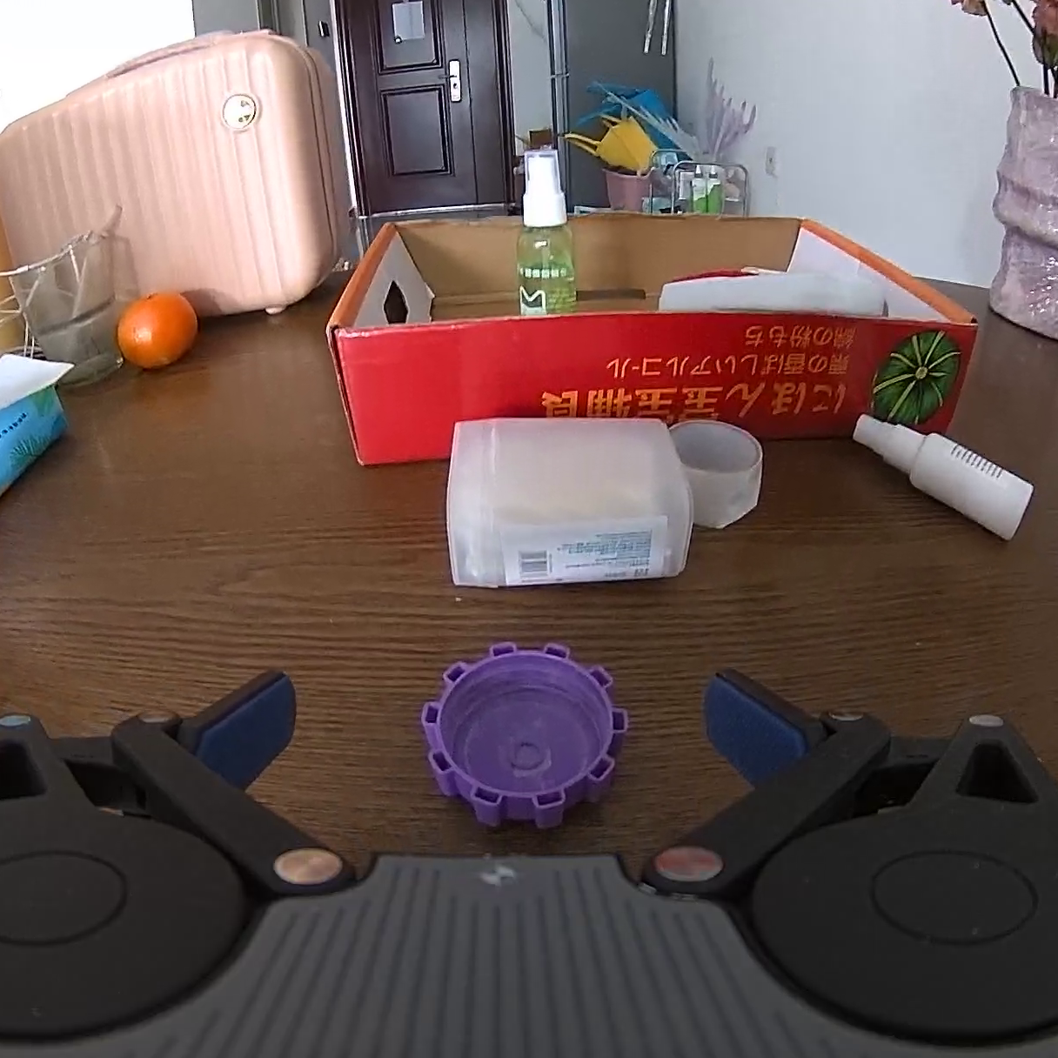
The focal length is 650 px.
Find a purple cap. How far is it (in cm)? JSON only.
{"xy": [523, 741], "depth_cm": 17.2}
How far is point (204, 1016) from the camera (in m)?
0.036
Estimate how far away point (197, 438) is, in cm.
34.3
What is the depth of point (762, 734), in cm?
10.7
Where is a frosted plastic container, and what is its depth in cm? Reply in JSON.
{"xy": [565, 504], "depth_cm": 21.5}
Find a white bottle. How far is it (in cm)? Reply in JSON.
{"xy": [945, 473], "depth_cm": 24.8}
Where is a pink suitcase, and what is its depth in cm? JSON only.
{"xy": [174, 181], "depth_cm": 41.1}
